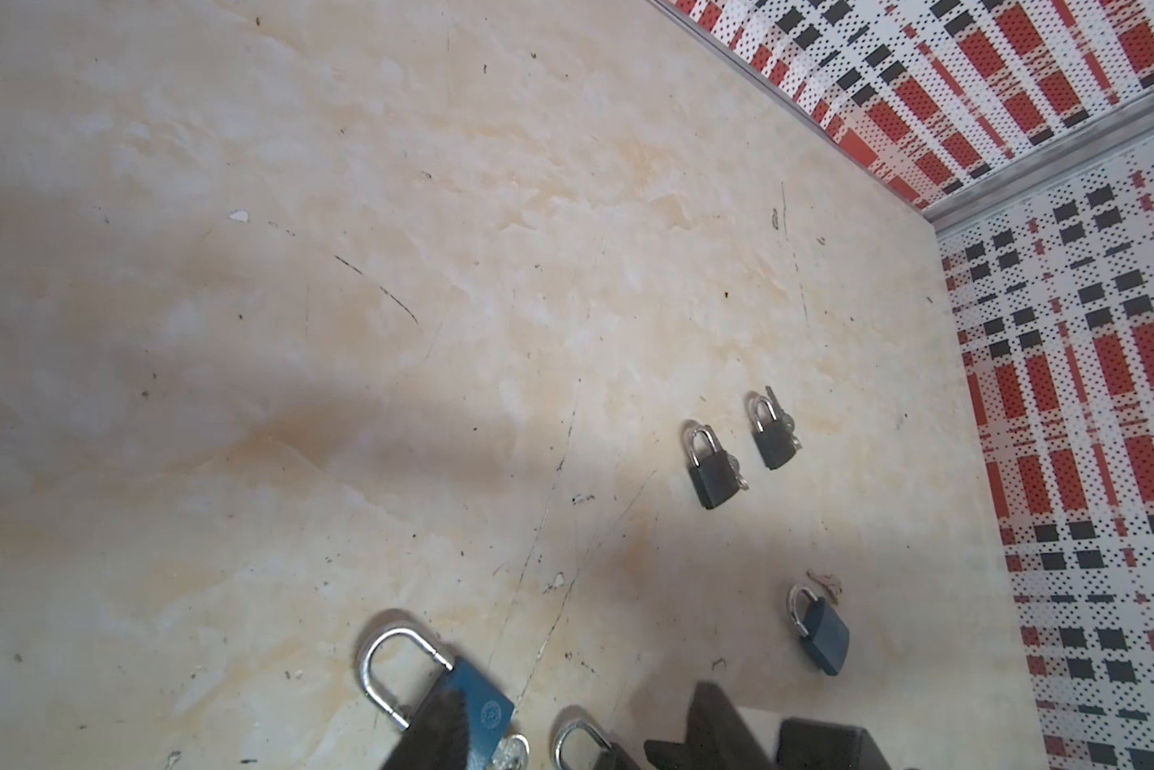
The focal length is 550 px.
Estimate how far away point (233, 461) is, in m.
0.221
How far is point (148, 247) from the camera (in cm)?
22.2
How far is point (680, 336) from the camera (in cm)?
39.6
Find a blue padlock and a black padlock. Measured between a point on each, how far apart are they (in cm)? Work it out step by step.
Blue padlock: pixel (826, 638), depth ≈ 38.6 cm
Black padlock: pixel (718, 482), depth ≈ 36.7 cm
Difference across the image ≈ 13.2 cm
Depth difference = 38.6 − 36.7 = 1.9 cm
Distance = √(difference across the image² + depth difference²) = √(13.2² + 1.9²) = 13.3 cm
